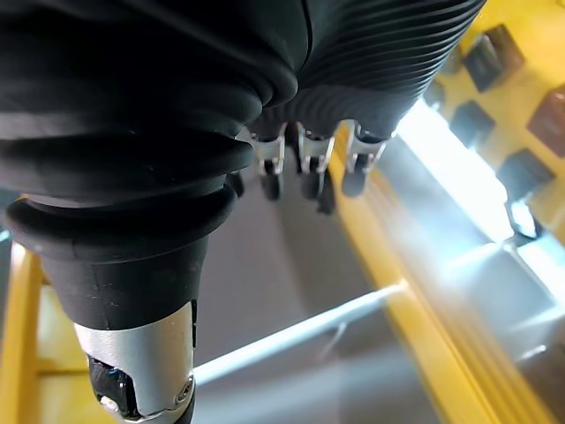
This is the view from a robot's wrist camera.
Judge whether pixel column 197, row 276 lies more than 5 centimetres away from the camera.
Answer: yes
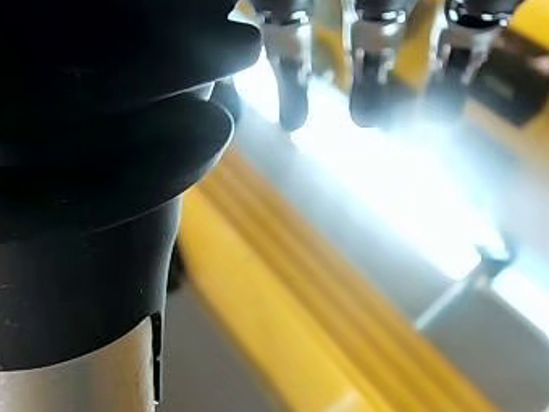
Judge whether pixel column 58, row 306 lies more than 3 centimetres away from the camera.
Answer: yes
